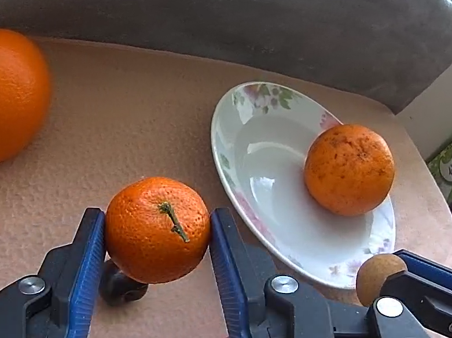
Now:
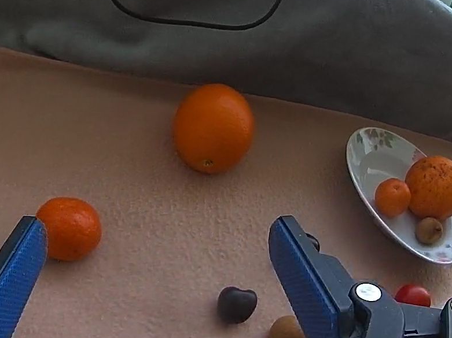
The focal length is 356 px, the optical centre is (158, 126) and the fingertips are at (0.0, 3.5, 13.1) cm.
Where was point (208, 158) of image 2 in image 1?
out of view
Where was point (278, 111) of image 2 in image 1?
[115, 60]
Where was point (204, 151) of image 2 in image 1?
out of view
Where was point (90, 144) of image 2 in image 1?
out of view
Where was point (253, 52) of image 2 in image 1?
out of view
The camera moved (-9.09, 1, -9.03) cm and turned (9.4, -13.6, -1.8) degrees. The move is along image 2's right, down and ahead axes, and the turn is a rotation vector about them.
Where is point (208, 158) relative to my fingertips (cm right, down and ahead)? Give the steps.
Match in image 1: out of view, so can't triangulate
Depth: about 26.1 cm
Right of the camera = (x - centre x) * depth / focal length = (208 - 158) * 26.1 / 356 = 3.7 cm
Down from the camera = (y - centre y) * depth / focal length = (158 - 126) * 26.1 / 356 = 2.3 cm
Offset = (right, down, depth) - fingertips = (3.7, 2.3, 26.1) - (0.0, 3.5, 13.1) = (3.7, -1.2, 13.0) cm
Would the fingertips close on that exact spot? no
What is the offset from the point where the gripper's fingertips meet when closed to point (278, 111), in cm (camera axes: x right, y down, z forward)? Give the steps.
Match in image 1: (115, 60)
Lens distortion: small
Corrected for the turn = (115, 60) rotated by (-9.4, 13.6, 1.8) degrees = (201, 119)
Disparity in x = 201 - 278 = -77 px
Pixels from centre = 201 - 158 = 43 px
Depth = (focal length * move right - pixels from centre * move ahead) / disparity = (356 * (-9.09) - 43 * (-9.03)) / (-77) = (-3236.04 - (-388.29)) / (-77) = -2847.75 / (-77) = 37.0 cm
Right of the camera: about 12.9 cm
Down from the camera: about -1.7 cm
Offset = (right, down, depth) - fingertips = (12.9, -1.7, 37.0) - (0.0, 3.5, 13.1) = (12.9, -5.2, 23.9) cm
Would the fingertips close on that exact spot? no
